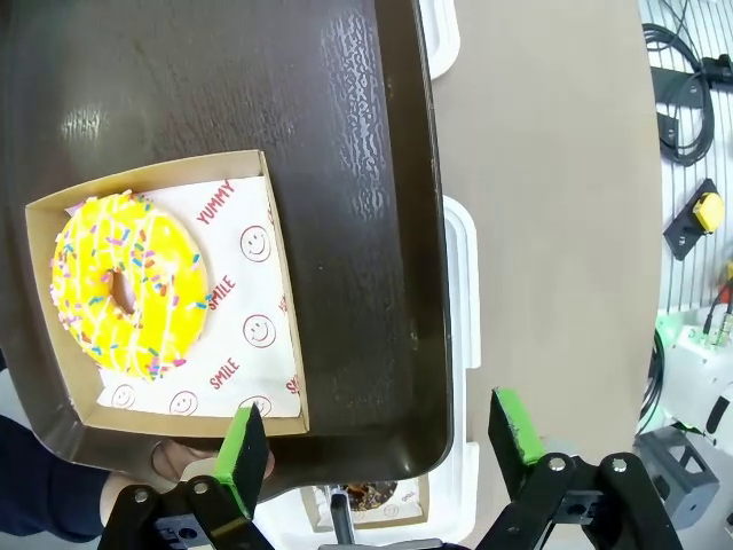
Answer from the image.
In terms of distance from the camera, does point (590, 152) exceed point (675, 203)?

no

how far point (675, 203) from point (590, 152)
Tell me briefly.

Approximately 312 mm.

Determine whether point (531, 189) or point (575, 463) is closer to the camera. Answer in a sentence.

Point (575, 463) is nearer the lens.

Give me the depth of point (599, 205). Answer in a sentence.

It's roughly 400 mm from the lens.

What's the camera depth reading for point (614, 269)? Answer in a sentence.

It's roughly 417 mm from the lens.

